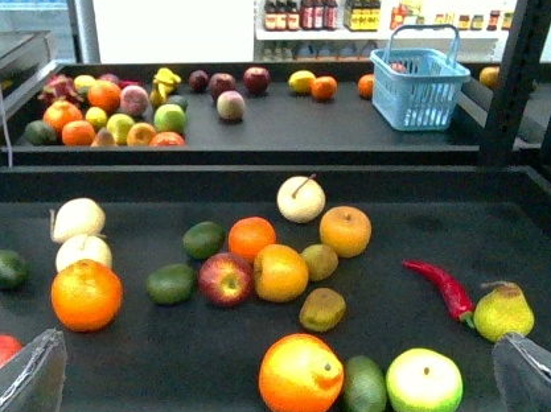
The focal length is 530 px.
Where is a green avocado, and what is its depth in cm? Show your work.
Pixel: (362, 390)
Edges: (342, 390), (386, 390)
Size in the image = 386 − 342 = 44 px
True size ≈ 4.8 cm
Distance = focal length × true size ÷ size in the image = 530 × 4.8 ÷ 44 = 57.8 cm
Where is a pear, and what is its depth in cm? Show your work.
Pixel: (504, 310)
Edges: (482, 335), (525, 297)
Size in the image = √((525 − 482)² + (335 − 297)²) = 57 px
True size ≈ 7.1 cm
Distance = focal length × true size ÷ size in the image = 530 × 7.1 ÷ 57 = 66.0 cm
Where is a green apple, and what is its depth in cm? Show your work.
Pixel: (424, 387)
Edges: (386, 387), (463, 387)
Size in the image = 463 − 386 = 77 px
True size ≈ 8.0 cm
Distance = focal length × true size ÷ size in the image = 530 × 8.0 ÷ 77 = 55.1 cm
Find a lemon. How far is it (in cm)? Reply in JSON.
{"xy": [301, 82], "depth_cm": 166.0}
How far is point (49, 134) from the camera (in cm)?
127.3
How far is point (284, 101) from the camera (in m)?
1.595
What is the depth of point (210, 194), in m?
1.038
